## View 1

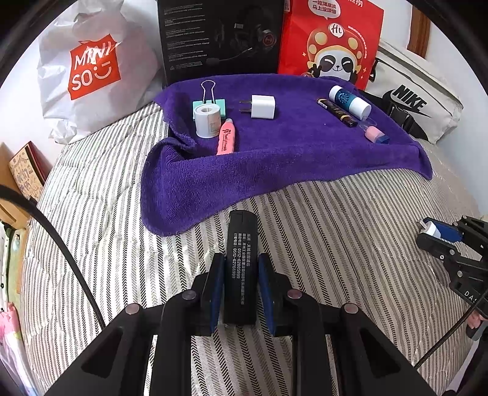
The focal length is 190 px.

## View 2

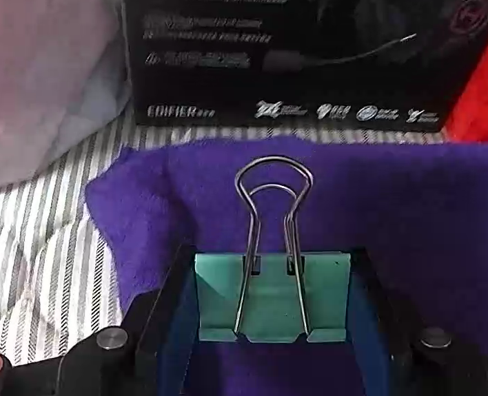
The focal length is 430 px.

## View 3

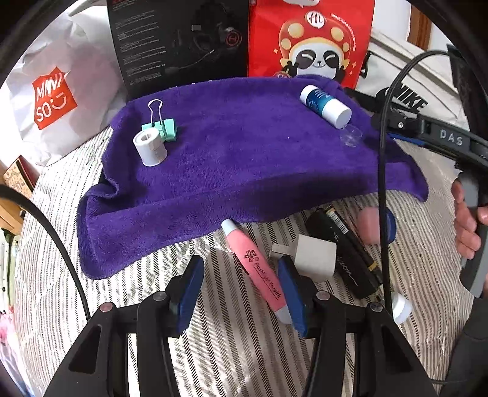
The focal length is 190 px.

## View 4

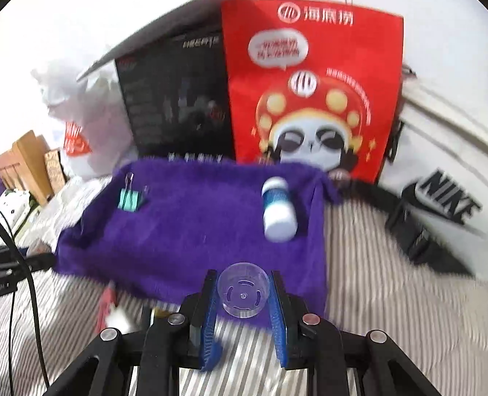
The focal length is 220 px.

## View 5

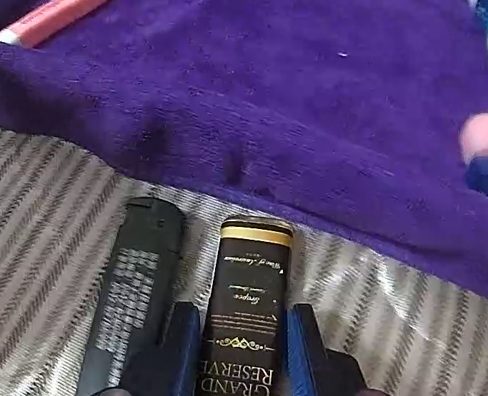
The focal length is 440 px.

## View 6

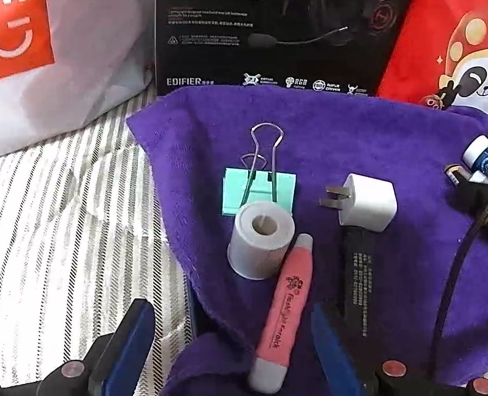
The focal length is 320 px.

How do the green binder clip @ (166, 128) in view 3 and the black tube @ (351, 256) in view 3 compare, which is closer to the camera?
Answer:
the black tube
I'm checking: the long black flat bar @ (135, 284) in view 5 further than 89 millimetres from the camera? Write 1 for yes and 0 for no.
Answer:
1
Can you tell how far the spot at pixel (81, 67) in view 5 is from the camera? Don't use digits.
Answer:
one hundred thirty-three millimetres
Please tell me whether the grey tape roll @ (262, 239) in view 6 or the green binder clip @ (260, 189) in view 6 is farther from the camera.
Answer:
the green binder clip
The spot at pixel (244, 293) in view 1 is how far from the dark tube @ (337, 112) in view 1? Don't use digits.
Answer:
two hundred eighty-one millimetres
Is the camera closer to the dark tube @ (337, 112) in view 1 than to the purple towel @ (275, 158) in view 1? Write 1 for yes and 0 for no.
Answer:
0
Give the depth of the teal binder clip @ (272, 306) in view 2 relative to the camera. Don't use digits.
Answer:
one hundred thirteen millimetres
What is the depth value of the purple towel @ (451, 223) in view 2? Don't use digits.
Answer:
two hundred twenty-seven millimetres
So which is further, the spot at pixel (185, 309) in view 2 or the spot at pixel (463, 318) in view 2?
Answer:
the spot at pixel (463, 318) in view 2
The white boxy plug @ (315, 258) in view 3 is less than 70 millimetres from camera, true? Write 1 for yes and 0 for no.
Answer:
0
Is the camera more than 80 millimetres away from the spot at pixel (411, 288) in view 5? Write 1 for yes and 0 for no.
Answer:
1
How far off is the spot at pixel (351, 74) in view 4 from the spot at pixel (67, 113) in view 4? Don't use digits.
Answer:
four hundred forty-four millimetres
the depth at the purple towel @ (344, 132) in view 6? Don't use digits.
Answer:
two hundred forty-three millimetres
